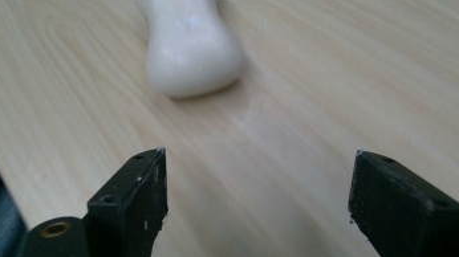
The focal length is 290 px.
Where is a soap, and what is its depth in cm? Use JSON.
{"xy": [194, 49], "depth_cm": 13.8}
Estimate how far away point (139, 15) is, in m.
0.193
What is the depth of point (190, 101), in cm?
15.9
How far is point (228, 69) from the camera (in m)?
0.141
